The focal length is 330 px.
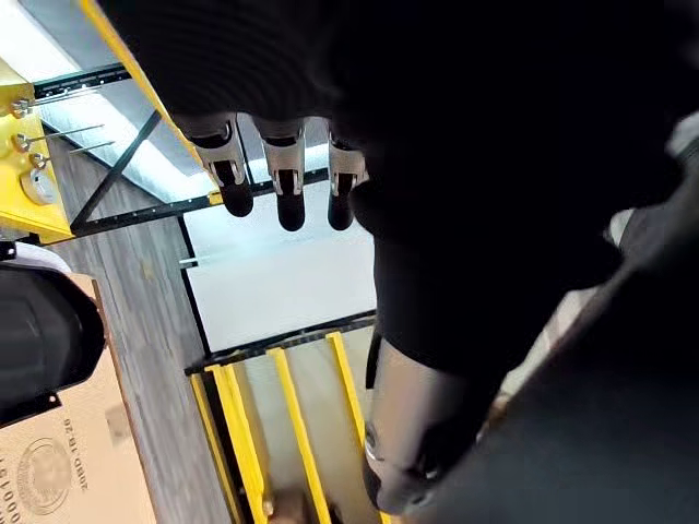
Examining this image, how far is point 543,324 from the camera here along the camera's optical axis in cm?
6.1

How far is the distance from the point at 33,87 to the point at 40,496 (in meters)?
1.148

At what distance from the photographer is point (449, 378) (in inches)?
2.62

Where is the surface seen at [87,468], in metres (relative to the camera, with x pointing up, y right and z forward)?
(-0.192, -0.258, 0.328)

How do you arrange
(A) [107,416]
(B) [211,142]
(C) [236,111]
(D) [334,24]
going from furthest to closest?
1. (A) [107,416]
2. (B) [211,142]
3. (C) [236,111]
4. (D) [334,24]

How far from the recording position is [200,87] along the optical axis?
67 mm

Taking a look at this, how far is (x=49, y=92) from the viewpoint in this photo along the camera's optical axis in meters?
0.950

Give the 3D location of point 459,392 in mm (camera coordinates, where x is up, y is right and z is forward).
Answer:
(-25, 22, 68)

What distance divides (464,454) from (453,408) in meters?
0.013

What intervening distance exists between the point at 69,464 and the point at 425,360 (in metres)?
0.398

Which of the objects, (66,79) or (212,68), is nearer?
(212,68)

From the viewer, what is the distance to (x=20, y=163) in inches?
31.62

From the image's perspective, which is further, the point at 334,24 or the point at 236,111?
the point at 236,111

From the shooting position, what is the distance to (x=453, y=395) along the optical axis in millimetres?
69

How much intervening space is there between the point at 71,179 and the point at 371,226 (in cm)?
171.8

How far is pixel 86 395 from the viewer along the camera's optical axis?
0.354 m

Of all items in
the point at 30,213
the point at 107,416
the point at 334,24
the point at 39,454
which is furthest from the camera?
the point at 30,213

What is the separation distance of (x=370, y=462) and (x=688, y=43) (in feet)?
0.335

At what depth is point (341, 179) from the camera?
0.456 feet

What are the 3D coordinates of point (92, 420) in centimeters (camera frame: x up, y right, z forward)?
(-15.5, -27.2, 35.2)

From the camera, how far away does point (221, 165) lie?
131 mm

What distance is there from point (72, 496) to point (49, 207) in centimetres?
86.1

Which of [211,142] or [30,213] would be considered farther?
[30,213]
